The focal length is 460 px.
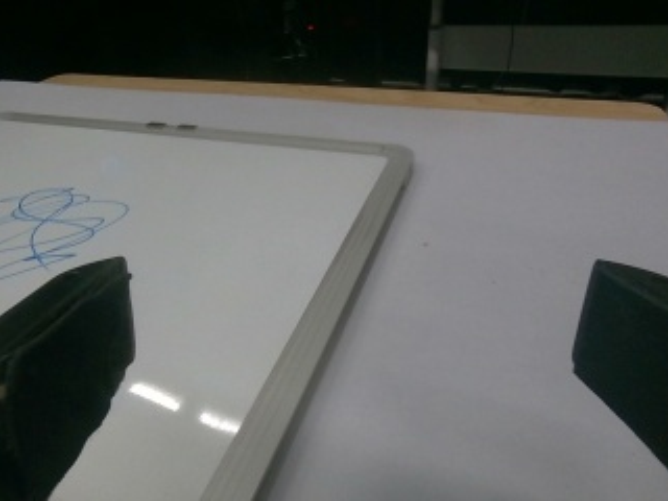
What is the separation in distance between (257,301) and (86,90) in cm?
46.2

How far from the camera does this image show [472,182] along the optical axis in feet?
1.018

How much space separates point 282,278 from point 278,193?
3.33 inches

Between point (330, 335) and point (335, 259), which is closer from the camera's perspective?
point (330, 335)

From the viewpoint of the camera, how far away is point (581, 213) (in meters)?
0.276

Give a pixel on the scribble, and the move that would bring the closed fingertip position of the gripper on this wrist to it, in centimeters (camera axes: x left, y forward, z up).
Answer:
[40, 236], offset (18.9, 16.4, 1.5)

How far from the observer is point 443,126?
0.385m

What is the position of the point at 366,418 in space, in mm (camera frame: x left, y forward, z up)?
(-12, 176, -65)

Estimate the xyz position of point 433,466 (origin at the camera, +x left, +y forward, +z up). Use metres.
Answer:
(-0.035, 0.161, -0.076)

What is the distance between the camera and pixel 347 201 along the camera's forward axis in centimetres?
28.8

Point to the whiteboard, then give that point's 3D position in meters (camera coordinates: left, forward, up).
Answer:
(355, 259), at (-0.011, 0.239, -0.005)

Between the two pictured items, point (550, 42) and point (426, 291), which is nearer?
point (426, 291)

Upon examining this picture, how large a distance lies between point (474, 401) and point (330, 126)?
27.9cm

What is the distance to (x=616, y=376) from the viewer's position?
0.083 m

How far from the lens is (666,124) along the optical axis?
14.31 inches

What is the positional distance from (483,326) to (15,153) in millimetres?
407

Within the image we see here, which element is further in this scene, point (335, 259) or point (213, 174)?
point (213, 174)

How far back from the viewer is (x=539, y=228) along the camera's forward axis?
0.876 ft

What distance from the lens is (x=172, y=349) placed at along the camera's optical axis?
202mm
